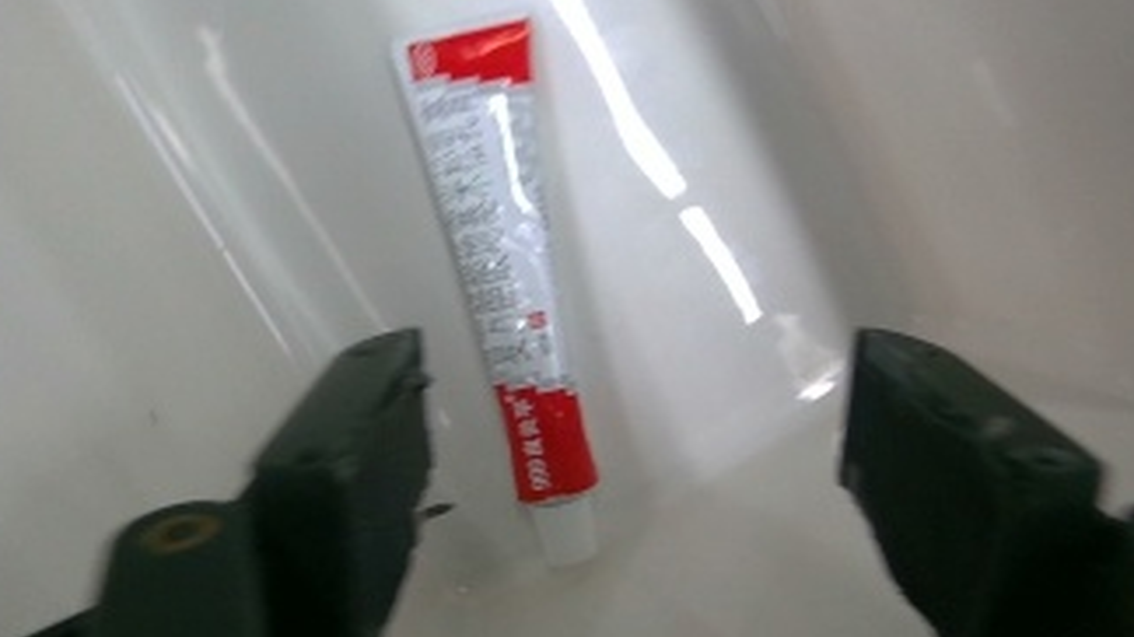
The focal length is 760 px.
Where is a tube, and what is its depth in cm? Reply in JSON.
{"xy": [502, 257], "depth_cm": 19.3}
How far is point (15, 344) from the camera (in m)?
0.142
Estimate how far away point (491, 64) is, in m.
0.186
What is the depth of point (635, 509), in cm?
20.4
